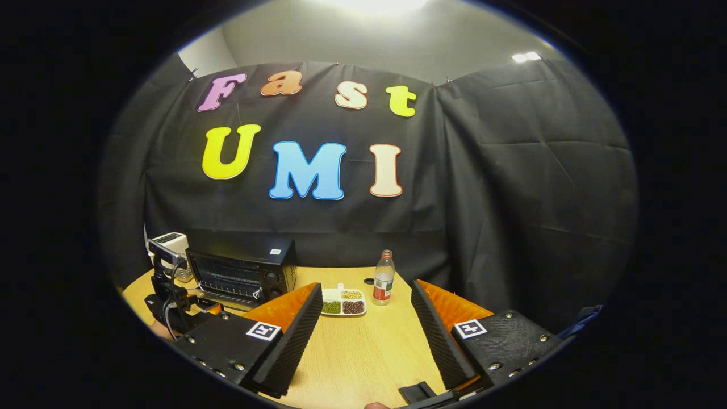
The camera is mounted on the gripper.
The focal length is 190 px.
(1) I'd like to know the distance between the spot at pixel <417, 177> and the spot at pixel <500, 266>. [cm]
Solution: Approximately 64.4 centimeters.
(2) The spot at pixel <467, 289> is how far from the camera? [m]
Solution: It's about 0.698 meters away.
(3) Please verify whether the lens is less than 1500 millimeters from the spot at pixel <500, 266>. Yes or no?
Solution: Yes
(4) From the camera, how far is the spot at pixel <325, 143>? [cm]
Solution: Maybe 78.3 centimeters.
